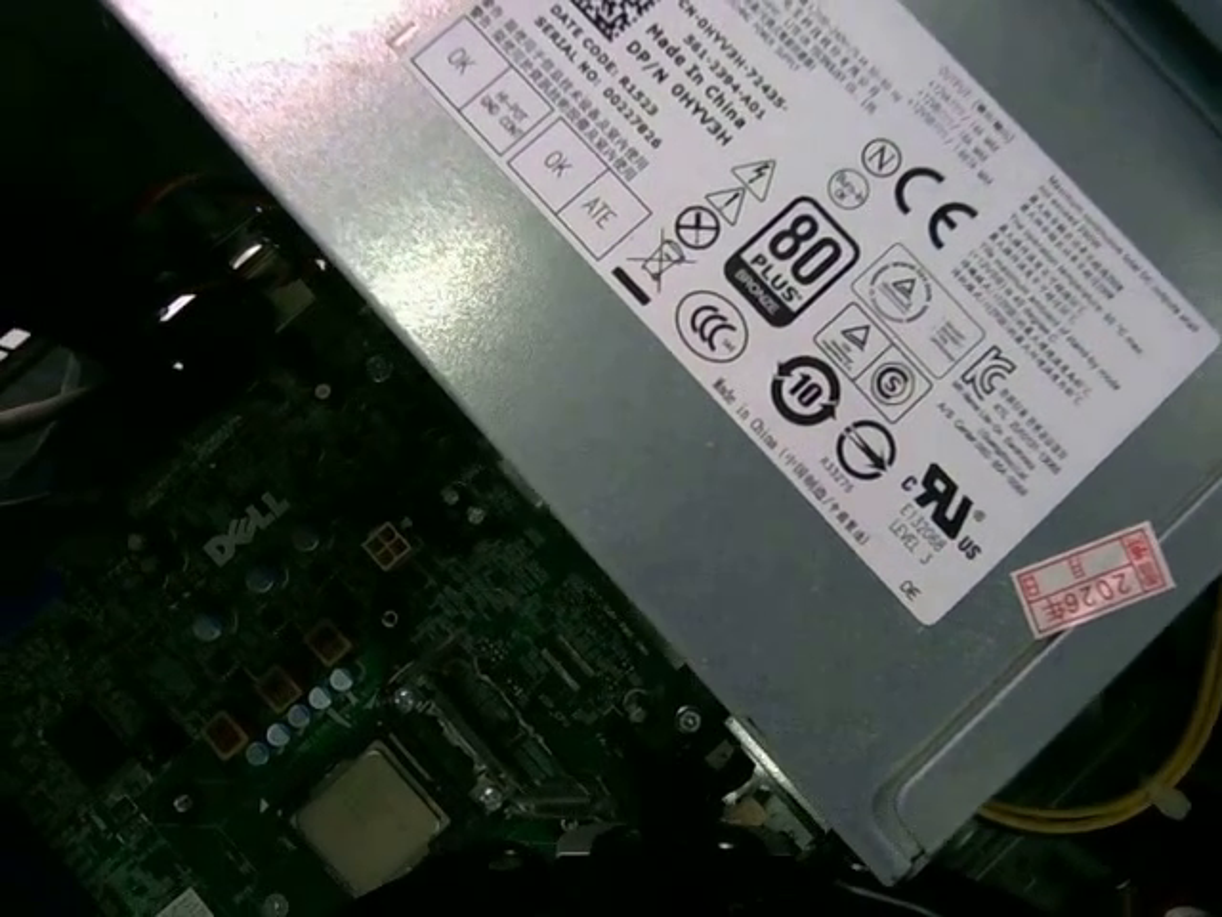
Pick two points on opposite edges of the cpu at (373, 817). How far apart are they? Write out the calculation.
Actual size ≈ 3.3 cm
Edge pixels: (321, 857), (419, 784)
Size in pixels = √((419 - 321)² + (857 - 784)²) = 122 px
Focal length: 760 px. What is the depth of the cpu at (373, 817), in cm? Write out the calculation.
Depth = focal length × actual size / size in pixels = 760 × 3.3 / 122 = 20.6 cm
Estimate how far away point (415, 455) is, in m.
0.21
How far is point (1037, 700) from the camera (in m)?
0.07
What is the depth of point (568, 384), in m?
0.07
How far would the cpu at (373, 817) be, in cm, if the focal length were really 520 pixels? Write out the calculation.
Depth = focal length × actual size / size in pixels = 520 × 3.3 / 122 = 14.1 cm
